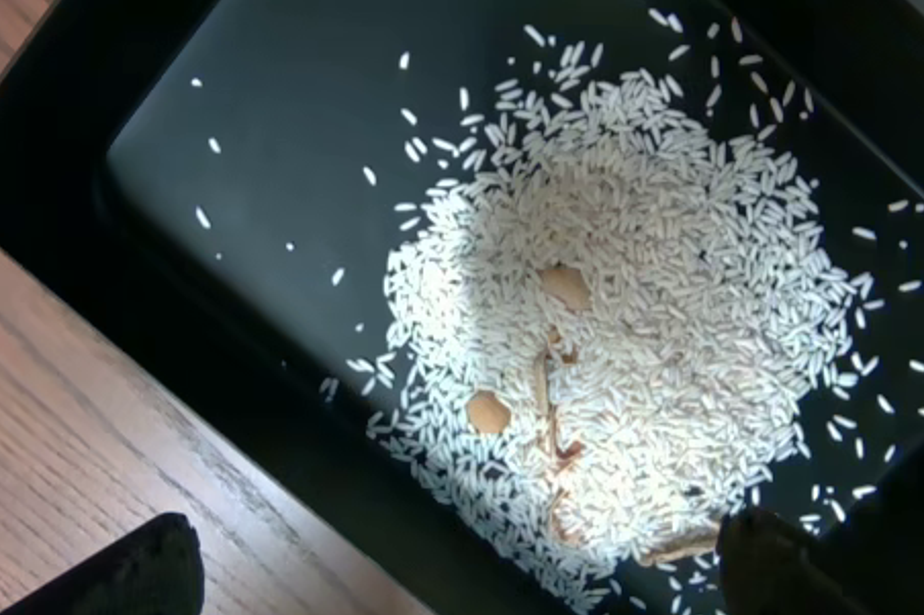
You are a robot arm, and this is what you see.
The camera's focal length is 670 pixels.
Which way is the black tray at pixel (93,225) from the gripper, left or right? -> It's left for the black tray at pixel (93,225).
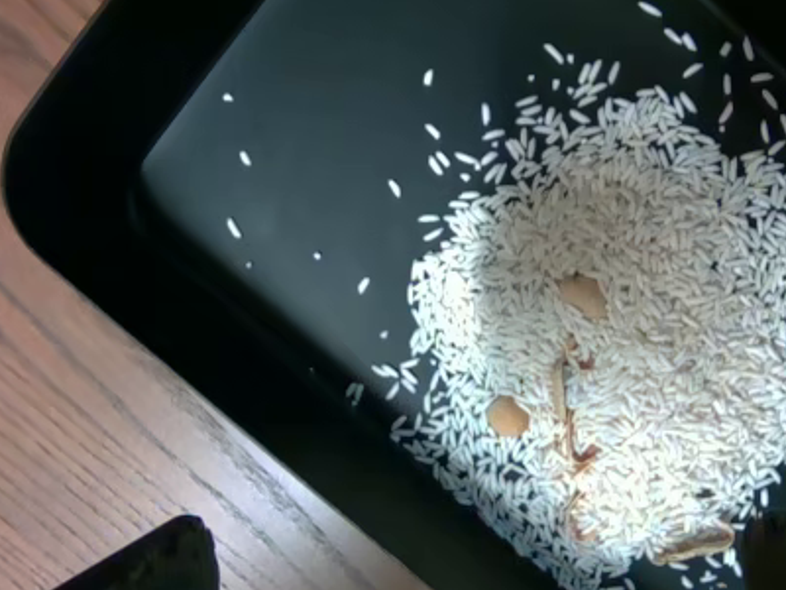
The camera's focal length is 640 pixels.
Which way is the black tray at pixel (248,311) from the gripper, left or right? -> It's left for the black tray at pixel (248,311).
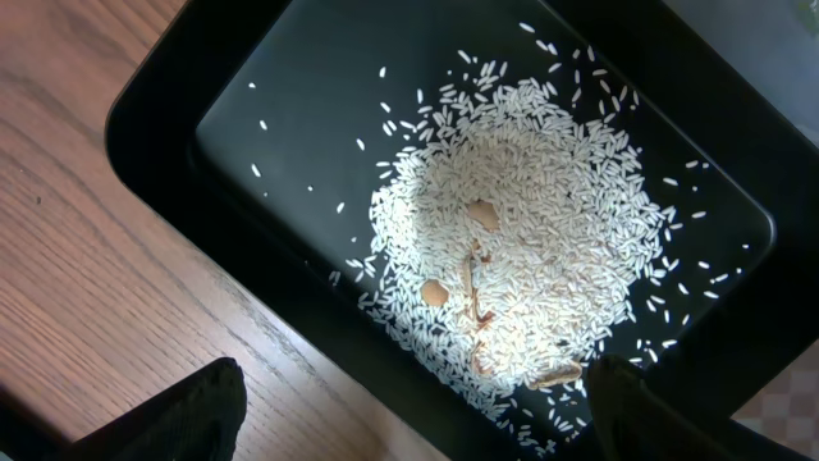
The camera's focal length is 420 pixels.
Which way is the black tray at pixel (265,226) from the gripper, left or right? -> It's left for the black tray at pixel (265,226).
